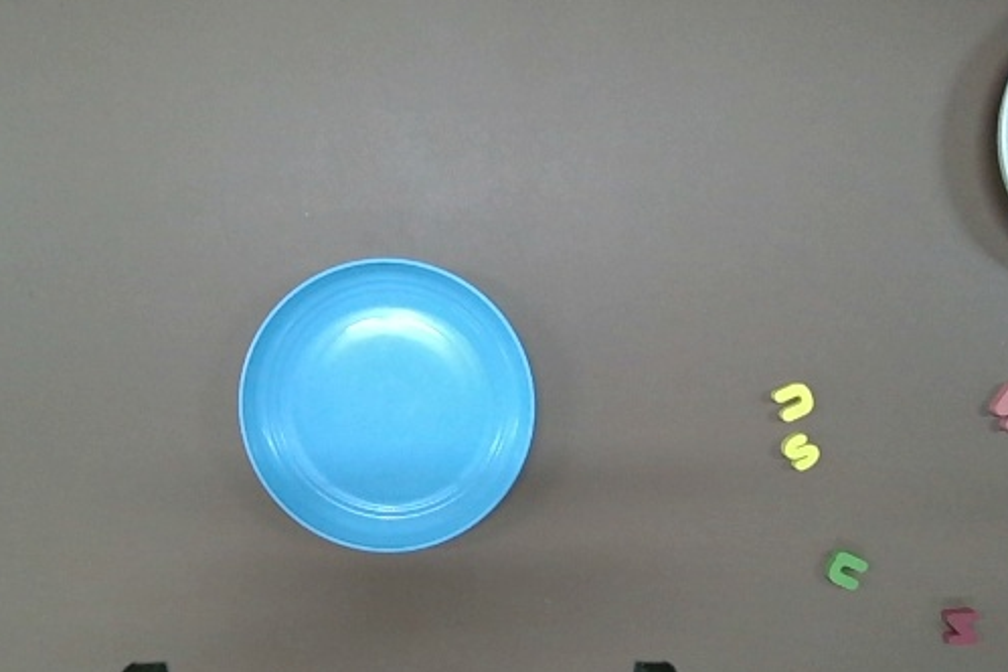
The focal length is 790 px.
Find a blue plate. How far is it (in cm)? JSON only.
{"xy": [387, 405], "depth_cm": 54.3}
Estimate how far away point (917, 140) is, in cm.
52.4
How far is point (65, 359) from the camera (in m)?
0.547
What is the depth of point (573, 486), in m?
0.551
